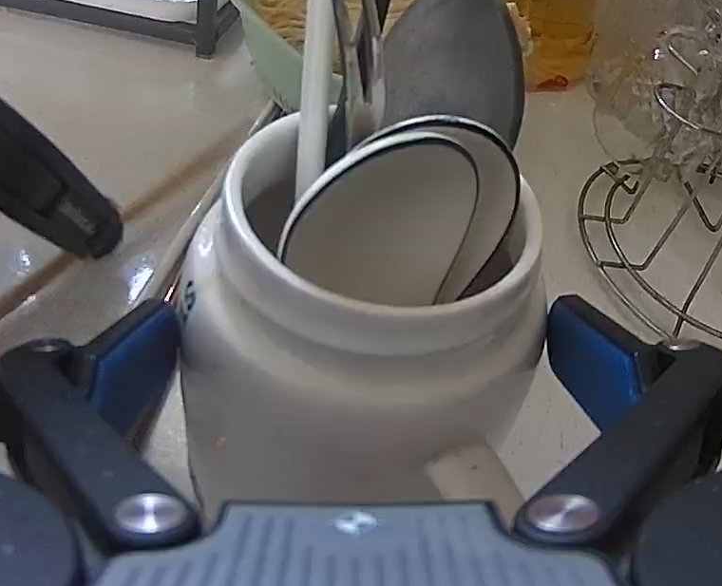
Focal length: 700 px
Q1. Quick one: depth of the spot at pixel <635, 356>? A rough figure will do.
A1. 10 cm

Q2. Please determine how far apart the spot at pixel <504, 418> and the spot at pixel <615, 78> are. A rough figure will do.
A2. 38 cm

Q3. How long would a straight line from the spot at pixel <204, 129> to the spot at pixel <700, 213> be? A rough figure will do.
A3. 28 cm

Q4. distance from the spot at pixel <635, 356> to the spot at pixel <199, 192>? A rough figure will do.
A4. 26 cm

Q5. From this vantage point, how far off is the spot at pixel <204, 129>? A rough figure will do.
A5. 36 cm

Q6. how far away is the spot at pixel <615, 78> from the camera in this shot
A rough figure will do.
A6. 43 cm

